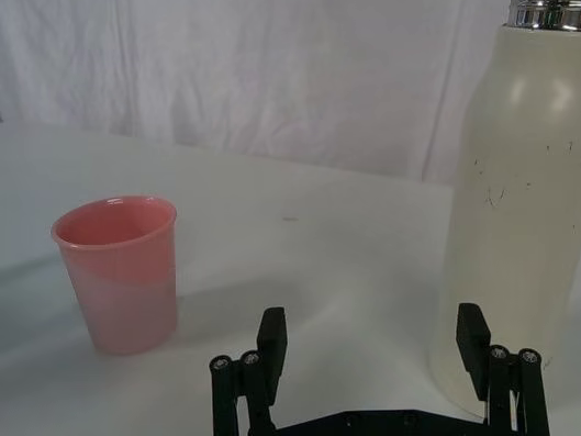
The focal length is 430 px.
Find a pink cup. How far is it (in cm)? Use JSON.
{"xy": [116, 271], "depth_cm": 24.1}
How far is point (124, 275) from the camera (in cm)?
24.5
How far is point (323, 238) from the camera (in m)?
0.42
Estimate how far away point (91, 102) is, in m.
0.77
